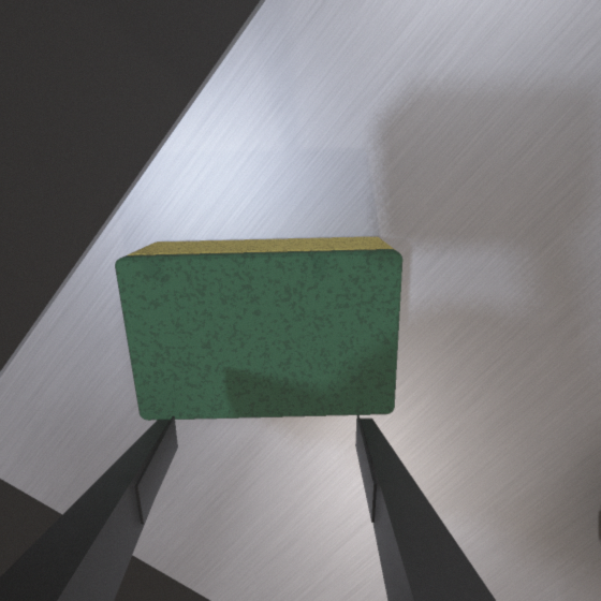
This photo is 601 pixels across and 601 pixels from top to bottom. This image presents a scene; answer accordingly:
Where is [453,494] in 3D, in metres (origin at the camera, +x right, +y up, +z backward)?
(0.080, -0.101, -0.206)

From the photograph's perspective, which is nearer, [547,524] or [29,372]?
[29,372]

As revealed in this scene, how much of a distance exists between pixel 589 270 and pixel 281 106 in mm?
147

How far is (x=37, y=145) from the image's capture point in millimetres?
885

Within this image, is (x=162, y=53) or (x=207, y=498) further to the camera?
(x=162, y=53)

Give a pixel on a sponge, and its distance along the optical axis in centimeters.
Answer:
(262, 326), 13.8 centimeters

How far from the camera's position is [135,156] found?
0.89 meters

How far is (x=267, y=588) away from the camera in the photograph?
225 millimetres

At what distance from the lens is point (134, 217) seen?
0.16 metres

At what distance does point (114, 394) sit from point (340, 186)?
141 millimetres

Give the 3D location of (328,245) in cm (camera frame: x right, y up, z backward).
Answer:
(1.0, 2.0, -14.6)

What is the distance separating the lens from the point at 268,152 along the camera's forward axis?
15.6cm

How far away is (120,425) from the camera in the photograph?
0.19 meters

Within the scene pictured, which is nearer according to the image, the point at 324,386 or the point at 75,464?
the point at 324,386

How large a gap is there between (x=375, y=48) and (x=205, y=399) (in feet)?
0.47

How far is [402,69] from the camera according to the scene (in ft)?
0.48

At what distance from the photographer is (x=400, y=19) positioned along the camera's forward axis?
0.468 feet

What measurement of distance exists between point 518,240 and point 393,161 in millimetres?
64
